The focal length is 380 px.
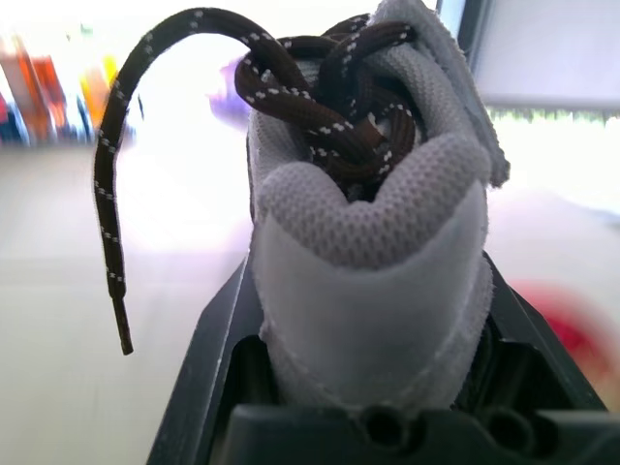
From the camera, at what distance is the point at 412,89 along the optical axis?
6.5 cm

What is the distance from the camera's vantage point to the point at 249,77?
0.202 ft

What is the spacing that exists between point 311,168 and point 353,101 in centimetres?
1.6

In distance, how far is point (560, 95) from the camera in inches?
30.25

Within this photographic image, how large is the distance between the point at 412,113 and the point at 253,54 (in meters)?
0.029

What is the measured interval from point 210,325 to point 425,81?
0.055m

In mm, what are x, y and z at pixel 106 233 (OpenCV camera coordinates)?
(-40, 1, 75)

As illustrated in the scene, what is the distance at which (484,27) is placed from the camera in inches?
28.48

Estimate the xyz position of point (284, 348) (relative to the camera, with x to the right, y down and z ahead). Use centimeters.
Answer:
(-0.4, 1.9, 5.9)

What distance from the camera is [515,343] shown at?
0.062 m

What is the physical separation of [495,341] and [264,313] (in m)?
0.040

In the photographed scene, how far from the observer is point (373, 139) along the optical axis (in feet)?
0.208

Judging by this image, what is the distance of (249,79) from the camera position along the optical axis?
0.061m

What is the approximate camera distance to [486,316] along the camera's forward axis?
6.6 cm

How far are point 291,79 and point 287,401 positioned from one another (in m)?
0.053

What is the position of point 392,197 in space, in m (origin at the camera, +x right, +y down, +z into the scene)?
(0.012, -0.005, 0.056)

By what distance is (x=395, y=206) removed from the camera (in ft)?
0.180
